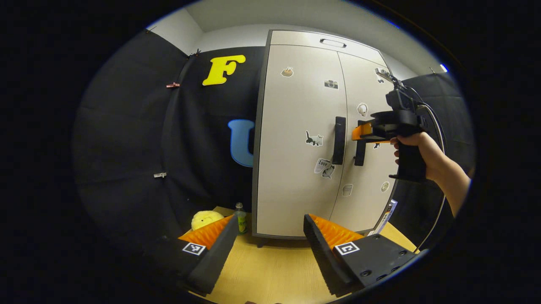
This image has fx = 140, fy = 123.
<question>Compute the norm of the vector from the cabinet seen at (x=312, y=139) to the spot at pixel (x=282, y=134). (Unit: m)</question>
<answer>0.088 meters</answer>
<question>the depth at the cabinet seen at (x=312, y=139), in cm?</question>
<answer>37.4 centimeters</answer>
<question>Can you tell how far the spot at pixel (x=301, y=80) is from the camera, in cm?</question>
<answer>35.5 centimeters</answer>
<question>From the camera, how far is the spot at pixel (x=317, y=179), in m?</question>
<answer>0.388 meters</answer>
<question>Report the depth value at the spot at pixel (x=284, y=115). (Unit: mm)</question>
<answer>374 millimeters</answer>
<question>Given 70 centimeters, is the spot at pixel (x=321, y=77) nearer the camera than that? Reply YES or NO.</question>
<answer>YES</answer>
